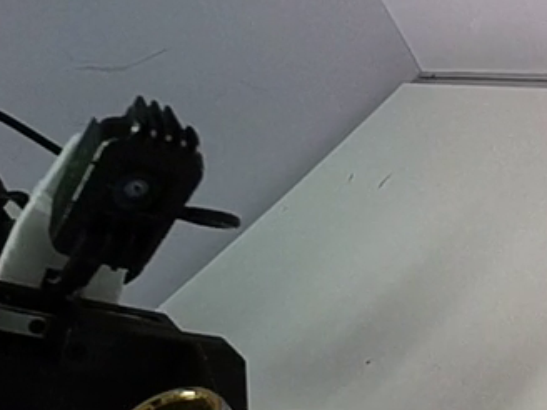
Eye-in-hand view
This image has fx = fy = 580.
[request] Tell which is farther away: the surface at [496, 294] or the surface at [409, 70].
[reply] The farther one is the surface at [409, 70].
[request] How far does the camera sit from the surface at [369, 117]? Roughly is fine.
[reply] Depth: 829 millimeters.
[request] Work out how far the surface at [346, 249] is from the camera's viewpoint. Roughly is fine.
[reply] Maybe 608 millimeters.
[request] Depth-wise, which is further back, the surface at [254, 350] or the surface at [210, 177]?
[reply] The surface at [210, 177] is further.
[request] How far does the surface at [521, 202] lie from the point of view of this shot? Roughly is fine.
[reply] The camera is 498 millimeters from the surface at [521, 202].
